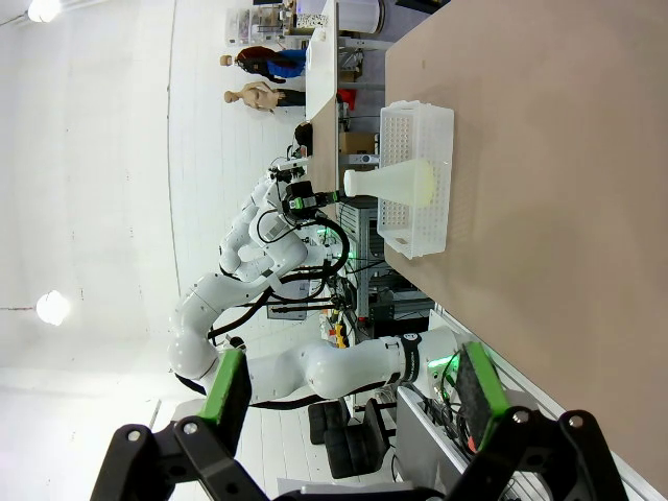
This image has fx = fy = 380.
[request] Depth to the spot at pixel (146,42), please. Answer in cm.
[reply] 404.5
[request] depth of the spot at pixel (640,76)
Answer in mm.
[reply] 250
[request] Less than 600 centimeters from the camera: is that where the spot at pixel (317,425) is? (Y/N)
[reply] Y
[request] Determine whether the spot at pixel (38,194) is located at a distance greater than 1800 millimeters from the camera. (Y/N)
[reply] Y
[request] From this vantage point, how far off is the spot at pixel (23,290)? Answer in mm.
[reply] 4364
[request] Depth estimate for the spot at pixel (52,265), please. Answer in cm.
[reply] 443.2
